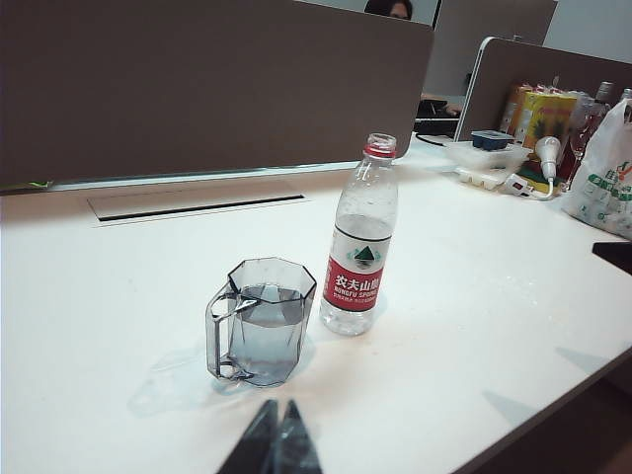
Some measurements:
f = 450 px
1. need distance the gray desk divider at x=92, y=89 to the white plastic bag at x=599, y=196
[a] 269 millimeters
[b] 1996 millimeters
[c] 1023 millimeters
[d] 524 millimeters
c
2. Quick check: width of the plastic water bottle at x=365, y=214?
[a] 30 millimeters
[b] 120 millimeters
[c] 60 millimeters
c
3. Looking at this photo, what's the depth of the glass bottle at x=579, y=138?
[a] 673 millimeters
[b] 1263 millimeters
b
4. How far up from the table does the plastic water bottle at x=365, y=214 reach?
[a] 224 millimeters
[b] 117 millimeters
a
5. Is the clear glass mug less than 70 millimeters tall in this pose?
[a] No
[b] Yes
a
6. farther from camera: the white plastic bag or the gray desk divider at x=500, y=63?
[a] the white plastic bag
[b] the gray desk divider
b
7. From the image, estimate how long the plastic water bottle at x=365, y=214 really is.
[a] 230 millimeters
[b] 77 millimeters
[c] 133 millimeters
a
